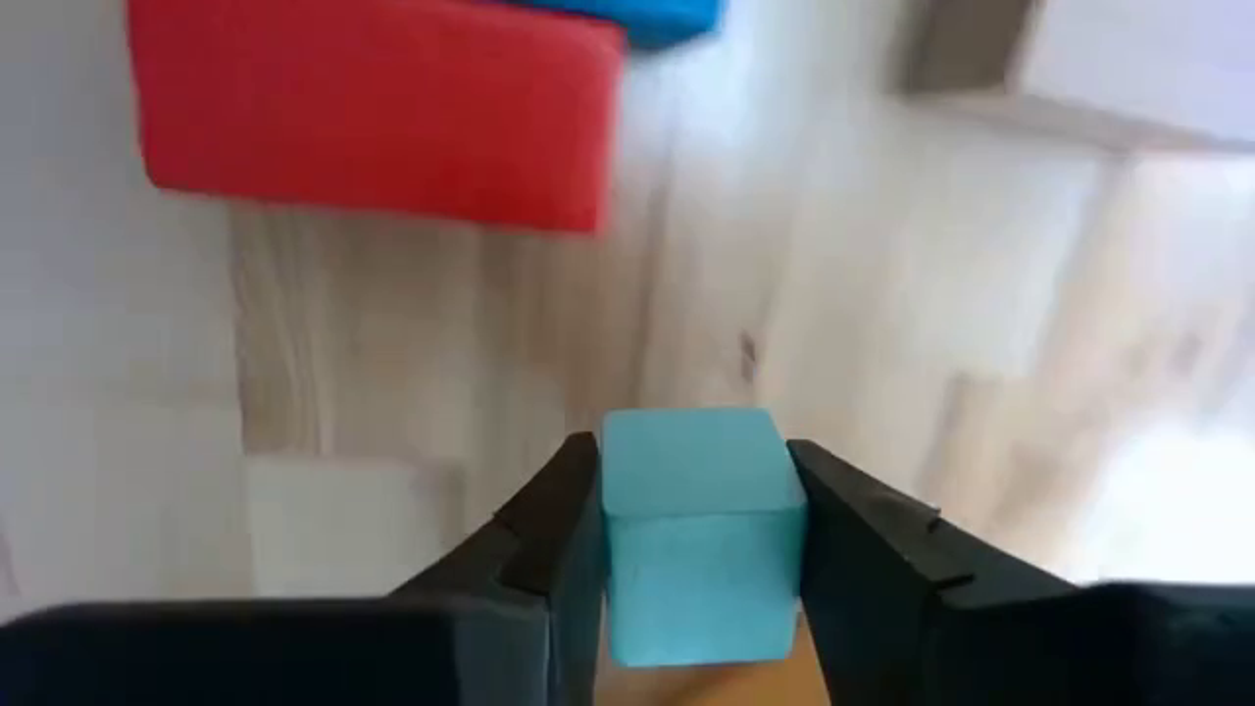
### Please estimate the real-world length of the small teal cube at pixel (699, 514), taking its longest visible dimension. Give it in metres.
It comes to about 0.039 m.

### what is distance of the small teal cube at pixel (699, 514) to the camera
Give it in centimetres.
It's roughly 8.5 cm from the lens.

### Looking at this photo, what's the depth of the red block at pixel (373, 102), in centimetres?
Estimated at 8.3 cm.

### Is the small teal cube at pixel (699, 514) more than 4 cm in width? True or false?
false

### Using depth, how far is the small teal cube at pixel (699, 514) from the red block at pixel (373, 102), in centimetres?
Somewhere around 7.0 cm.

